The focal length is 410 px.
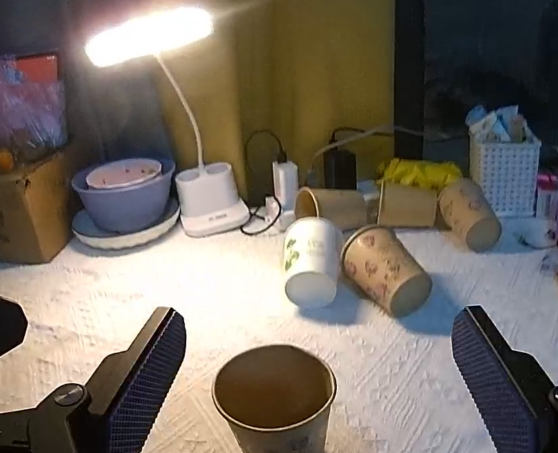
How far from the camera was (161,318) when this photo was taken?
10.7cm

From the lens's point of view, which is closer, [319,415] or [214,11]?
[319,415]

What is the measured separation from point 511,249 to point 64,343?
1.777ft

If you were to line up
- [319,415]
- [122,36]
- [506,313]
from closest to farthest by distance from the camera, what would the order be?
1. [319,415]
2. [506,313]
3. [122,36]

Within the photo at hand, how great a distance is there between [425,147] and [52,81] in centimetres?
65.0

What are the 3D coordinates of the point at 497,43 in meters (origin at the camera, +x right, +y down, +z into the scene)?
(0.392, -0.331, 0.624)

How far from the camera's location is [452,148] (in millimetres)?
649

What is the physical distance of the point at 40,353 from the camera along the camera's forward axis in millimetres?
370

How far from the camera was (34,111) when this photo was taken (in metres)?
0.57

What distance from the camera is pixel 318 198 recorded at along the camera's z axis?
0.53 meters

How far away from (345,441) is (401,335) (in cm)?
13.3

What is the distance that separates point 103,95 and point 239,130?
9.96 inches

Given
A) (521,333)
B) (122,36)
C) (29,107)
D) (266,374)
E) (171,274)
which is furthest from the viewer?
(29,107)

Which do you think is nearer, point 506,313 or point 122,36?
point 506,313

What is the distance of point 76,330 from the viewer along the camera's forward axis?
0.41 metres

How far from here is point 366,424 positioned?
0.28 m

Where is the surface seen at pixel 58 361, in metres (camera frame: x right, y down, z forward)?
(-0.225, 0.138, 0.362)

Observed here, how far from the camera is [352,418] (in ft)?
0.96

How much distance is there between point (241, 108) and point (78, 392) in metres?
0.57

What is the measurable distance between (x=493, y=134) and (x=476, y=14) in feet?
0.81

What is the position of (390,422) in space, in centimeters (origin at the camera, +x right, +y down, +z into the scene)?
(8.2, 15.1, 28.4)

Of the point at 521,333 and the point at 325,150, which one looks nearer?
the point at 521,333

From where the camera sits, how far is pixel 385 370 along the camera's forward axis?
1.100 ft
